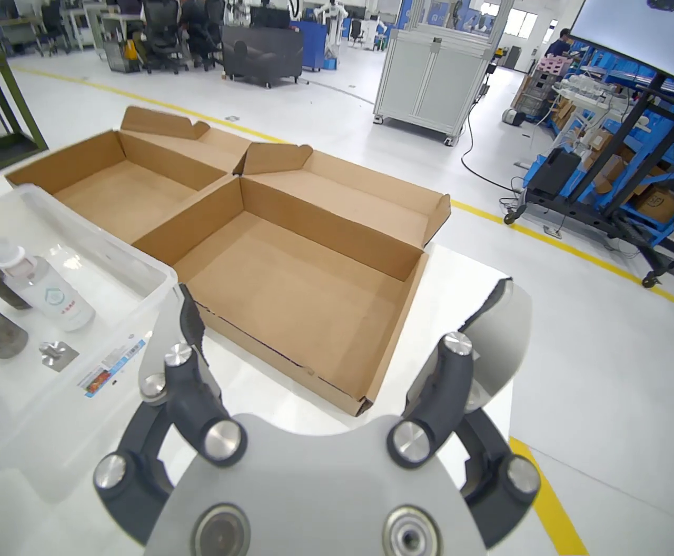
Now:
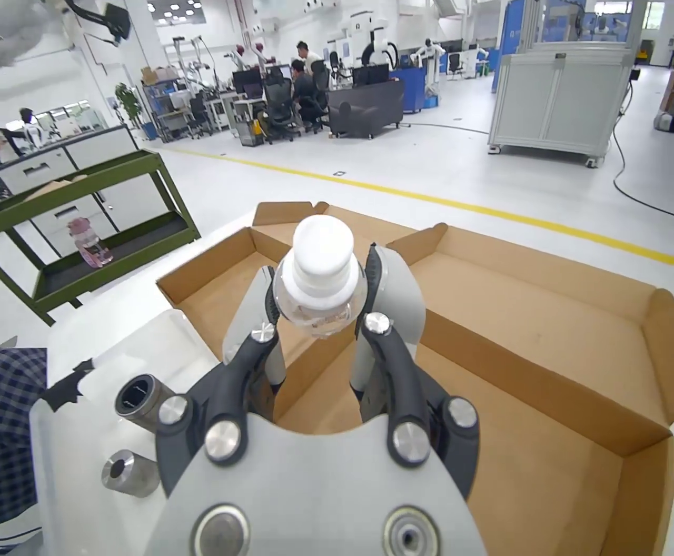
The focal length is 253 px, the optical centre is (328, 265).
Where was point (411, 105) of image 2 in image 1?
[311, 62]
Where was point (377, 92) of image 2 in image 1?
[275, 39]
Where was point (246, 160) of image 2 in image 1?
[116, 89]
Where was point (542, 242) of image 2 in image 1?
hidden
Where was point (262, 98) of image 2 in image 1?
[140, 16]
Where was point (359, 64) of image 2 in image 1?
[258, 3]
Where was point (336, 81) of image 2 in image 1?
[232, 16]
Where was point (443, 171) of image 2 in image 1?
[335, 132]
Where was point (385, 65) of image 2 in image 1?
[286, 11]
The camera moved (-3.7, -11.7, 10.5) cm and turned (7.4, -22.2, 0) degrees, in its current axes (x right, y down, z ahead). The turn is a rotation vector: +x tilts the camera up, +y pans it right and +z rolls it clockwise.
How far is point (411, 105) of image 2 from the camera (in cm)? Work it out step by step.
In image 1: (311, 62)
Lens distortion: small
With the camera's turn undone = (311, 62) rotated by (-7.4, 22.2, 0) degrees = (409, 103)
Parallax in x = 409 - 411 = -2 px, too small to triangulate
Depth: about 370.8 cm
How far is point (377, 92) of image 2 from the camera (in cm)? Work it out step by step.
In image 1: (275, 39)
Lens distortion: too large to triangulate
Depth: about 291.7 cm
